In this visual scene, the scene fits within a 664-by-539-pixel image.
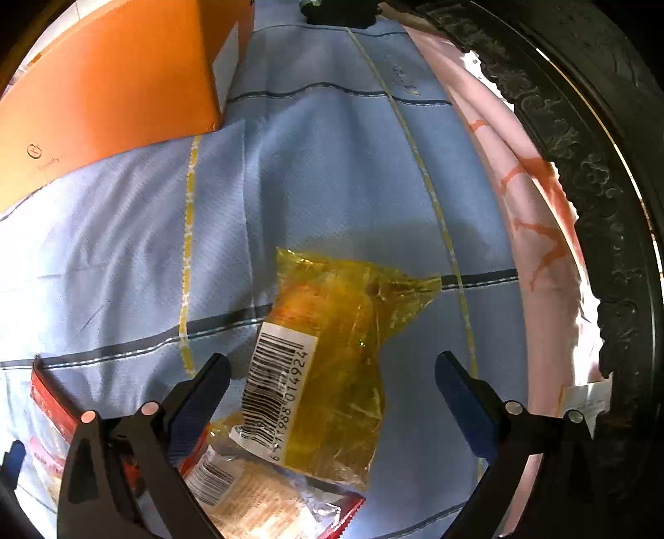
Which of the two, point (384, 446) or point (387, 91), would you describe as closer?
point (384, 446)

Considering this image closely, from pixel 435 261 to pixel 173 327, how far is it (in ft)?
0.52

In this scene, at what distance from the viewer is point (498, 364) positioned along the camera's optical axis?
0.15 metres

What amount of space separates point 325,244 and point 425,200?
7.8cm

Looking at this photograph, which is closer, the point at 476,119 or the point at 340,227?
the point at 340,227

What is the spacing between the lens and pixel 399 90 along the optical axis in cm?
18.3

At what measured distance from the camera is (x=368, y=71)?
18.4 centimetres

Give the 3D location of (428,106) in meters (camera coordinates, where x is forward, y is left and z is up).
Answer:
(0.183, -0.090, 0.162)

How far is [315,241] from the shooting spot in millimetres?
139

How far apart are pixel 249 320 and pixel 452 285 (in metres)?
0.12

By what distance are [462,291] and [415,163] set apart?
9.7 cm

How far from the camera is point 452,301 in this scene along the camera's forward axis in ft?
0.49

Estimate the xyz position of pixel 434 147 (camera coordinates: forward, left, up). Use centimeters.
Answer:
(17.3, -8.3, 10.7)

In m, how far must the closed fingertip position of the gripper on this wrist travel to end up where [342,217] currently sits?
0.07

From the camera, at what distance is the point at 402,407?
129 millimetres

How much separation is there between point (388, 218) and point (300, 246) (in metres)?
0.06

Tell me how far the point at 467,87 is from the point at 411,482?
0.37 m

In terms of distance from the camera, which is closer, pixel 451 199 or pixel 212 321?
pixel 212 321

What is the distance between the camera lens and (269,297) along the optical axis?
0.415ft

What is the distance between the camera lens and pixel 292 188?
14.3 centimetres

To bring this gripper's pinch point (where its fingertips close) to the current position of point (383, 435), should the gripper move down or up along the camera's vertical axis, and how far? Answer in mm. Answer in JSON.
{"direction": "down", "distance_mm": 51}

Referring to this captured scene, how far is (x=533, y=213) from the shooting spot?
0.18 meters

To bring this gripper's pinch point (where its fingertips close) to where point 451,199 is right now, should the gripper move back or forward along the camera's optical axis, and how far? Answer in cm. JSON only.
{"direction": "forward", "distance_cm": 3.6}

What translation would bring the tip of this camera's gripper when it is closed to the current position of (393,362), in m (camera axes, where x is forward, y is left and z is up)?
(0.005, -0.034, -0.009)

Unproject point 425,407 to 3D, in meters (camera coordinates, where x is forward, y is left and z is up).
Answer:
(0.132, -0.056, -0.076)
